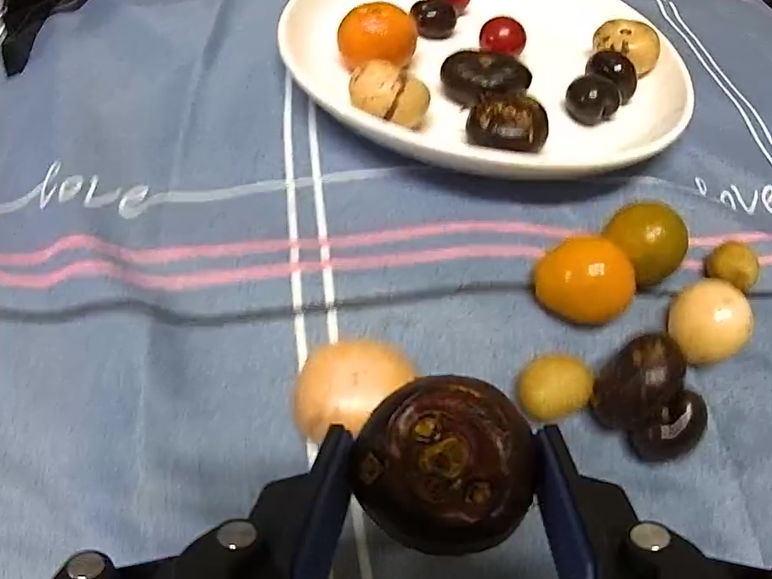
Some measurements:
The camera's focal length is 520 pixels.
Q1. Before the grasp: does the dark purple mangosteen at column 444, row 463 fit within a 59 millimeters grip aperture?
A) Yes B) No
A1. A) Yes

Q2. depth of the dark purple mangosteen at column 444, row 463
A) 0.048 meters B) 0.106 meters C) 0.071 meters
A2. B) 0.106 meters

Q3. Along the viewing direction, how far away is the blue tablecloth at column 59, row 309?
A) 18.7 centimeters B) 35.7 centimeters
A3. A) 18.7 centimeters

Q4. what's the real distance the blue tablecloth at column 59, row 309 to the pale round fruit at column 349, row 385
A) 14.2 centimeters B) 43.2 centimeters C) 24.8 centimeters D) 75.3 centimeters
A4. A) 14.2 centimeters

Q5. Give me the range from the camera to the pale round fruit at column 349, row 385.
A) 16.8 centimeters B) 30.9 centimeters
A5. A) 16.8 centimeters

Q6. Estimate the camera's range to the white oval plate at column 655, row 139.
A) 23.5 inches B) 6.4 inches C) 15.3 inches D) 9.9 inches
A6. D) 9.9 inches

